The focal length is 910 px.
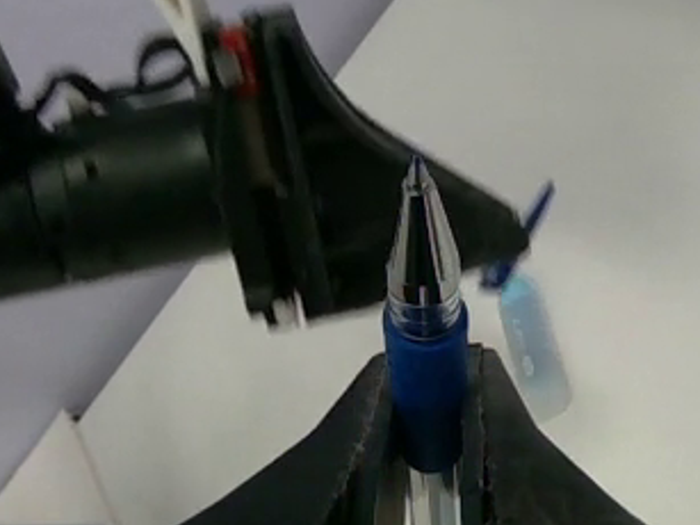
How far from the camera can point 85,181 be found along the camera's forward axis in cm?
28.9

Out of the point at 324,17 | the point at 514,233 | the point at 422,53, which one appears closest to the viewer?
the point at 514,233

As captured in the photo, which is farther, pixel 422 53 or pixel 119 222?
pixel 422 53

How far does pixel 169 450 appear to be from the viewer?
0.69 m

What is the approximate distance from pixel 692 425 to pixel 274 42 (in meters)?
0.26

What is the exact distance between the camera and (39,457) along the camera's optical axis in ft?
2.69

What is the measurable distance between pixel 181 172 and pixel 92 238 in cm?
3.5

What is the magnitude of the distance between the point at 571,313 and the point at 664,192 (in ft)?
0.27

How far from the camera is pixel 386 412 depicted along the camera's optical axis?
115 mm

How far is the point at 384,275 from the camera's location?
310 mm

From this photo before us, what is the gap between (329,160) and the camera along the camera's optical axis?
0.959 ft

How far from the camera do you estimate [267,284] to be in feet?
0.96

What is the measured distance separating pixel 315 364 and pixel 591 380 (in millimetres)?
220

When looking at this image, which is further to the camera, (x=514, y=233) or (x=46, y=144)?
(x=514, y=233)

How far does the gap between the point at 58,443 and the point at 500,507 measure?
78.4 centimetres

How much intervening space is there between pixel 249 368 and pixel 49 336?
23.2 cm

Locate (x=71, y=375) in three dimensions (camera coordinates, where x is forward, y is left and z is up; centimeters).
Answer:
(83.2, 24.2, -9.9)

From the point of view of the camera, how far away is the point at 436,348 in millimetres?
111

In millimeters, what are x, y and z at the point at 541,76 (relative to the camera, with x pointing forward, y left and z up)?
(593, -129, 125)

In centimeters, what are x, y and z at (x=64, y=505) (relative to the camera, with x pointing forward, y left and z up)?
(75.2, 22.4, -19.3)

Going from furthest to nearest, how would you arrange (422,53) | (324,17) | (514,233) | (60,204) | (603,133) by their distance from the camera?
(324,17) > (422,53) > (603,133) > (514,233) > (60,204)

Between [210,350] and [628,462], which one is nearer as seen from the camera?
[628,462]

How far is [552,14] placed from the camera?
61.6 centimetres
